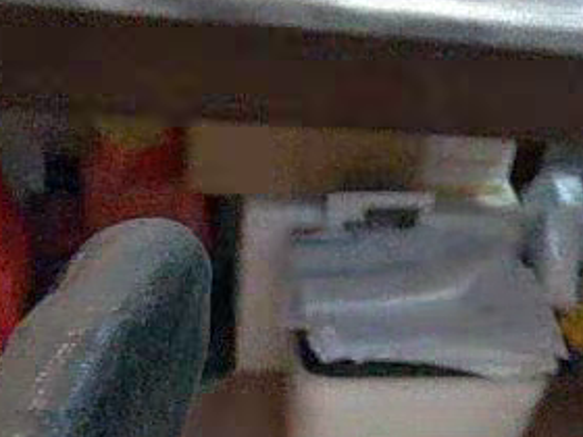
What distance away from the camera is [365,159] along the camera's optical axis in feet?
3.45

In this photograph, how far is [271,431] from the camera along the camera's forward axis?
44.39 inches

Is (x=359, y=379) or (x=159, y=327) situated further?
(x=359, y=379)

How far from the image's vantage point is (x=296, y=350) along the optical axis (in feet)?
3.07

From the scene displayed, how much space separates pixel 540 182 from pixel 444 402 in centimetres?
37.7

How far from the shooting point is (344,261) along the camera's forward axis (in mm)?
1009

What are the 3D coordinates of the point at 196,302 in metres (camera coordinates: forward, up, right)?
(0.099, -0.010, -0.010)

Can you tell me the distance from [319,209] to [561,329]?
1.075 ft

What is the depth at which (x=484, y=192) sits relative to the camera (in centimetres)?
115.0

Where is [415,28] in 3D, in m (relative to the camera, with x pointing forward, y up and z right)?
(0.474, 0.107, 0.070)

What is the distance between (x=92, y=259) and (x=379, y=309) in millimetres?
869

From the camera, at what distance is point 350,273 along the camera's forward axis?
99.1 cm

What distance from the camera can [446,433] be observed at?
1015 millimetres

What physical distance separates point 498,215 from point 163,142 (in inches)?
17.03

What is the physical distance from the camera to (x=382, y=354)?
36.48 inches

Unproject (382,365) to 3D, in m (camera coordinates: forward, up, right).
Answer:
(0.947, -0.165, 0.103)

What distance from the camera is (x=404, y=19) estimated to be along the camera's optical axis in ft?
1.55

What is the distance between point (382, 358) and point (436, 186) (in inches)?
11.40
